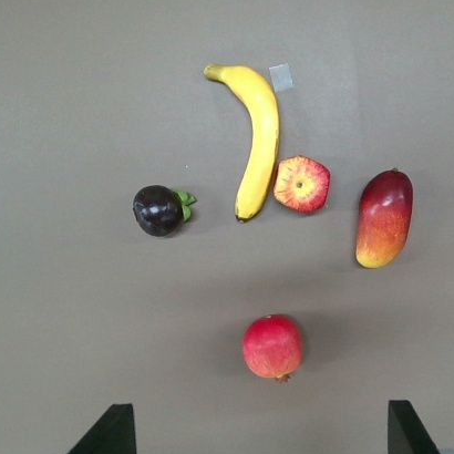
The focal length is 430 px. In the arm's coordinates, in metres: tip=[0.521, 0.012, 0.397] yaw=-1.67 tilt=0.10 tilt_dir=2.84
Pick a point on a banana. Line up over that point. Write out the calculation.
Banana: pixel (249, 86)
Going straight down, the gripper lands at: (289, 239)
Offset right in the image ≈ -0.042 m
Offset up in the image ≈ 0.186 m
Image right, in the arm's axes = (cos(yaw), sin(yaw)) = (cos(-1.67), sin(-1.67)) = (-0.099, -0.995)
Image up, in the arm's axes = (-sin(yaw), cos(yaw)) = (0.995, -0.099)
Move = offset right · image right + offset up · image up = -0.042 · (-0.099, -0.995) + 0.186 · (0.995, -0.099) = (0.189, 0.023) m
Goal = tip + move = (0.521, 0.012) + (0.189, 0.023) = (0.710, 0.035) m
Distance to move = √(0.189² + 0.023²) = 0.190 m
Already lined up (within 0.02 m)? 0.190 ≥ 0.02, so no
